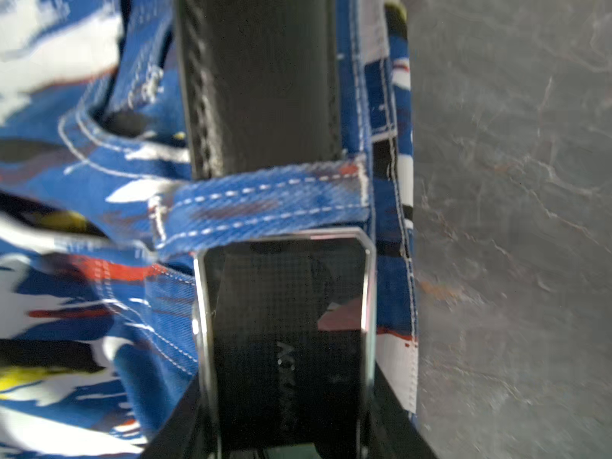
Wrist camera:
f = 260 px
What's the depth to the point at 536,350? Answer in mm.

181 mm

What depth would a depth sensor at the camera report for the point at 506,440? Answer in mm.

178 mm

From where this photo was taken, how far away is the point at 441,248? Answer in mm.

187 mm

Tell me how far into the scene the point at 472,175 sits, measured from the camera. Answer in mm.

190 mm

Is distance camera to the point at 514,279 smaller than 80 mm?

No

